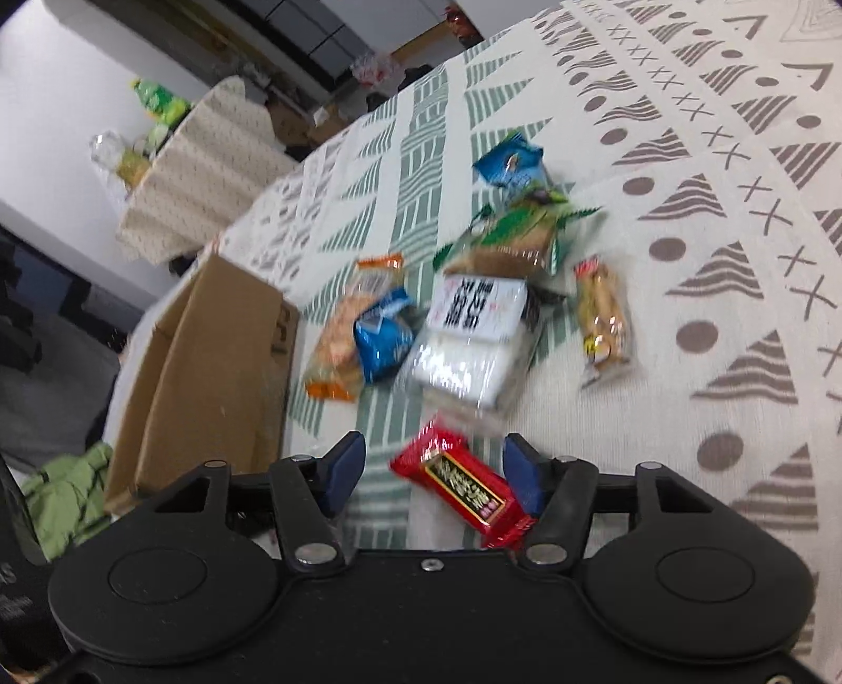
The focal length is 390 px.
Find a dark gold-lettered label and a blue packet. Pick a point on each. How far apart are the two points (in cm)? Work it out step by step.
Dark gold-lettered label: pixel (469, 492), depth ≈ 14.6 cm
Blue packet: pixel (384, 338), depth ≈ 21.4 cm
Difference across the image ≈ 7.4 cm
Depth difference = 21.4 − 14.6 = 6.8 cm
Total distance = √(difference across the image² + depth difference²) = √(7.4² + 6.8²) = 10.0 cm
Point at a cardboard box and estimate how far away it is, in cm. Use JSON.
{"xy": [209, 393], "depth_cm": 22.2}
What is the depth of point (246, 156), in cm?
81.5
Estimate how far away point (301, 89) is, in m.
2.64
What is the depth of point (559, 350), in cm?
16.5
